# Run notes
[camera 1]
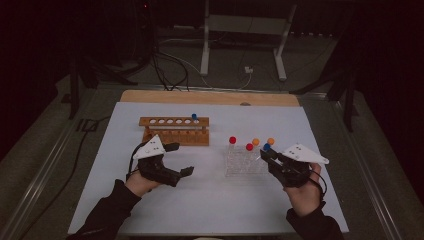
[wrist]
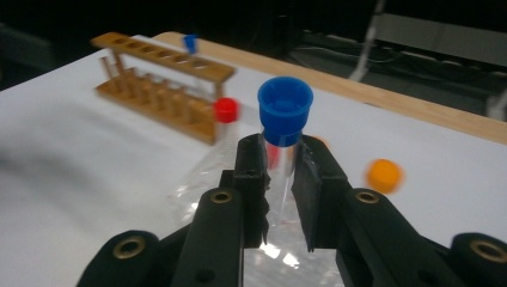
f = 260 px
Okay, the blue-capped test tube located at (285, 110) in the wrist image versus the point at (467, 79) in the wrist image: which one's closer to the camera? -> blue-capped test tube located at (285, 110) in the wrist image
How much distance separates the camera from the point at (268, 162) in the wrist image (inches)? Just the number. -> 3.4
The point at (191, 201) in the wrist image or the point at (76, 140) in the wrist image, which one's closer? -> point at (191, 201) in the wrist image
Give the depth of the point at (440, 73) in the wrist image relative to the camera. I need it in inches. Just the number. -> 69.2
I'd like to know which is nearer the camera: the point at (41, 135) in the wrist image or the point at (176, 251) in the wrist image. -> point at (176, 251) in the wrist image
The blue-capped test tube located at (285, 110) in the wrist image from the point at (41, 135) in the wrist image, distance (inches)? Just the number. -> 16.6
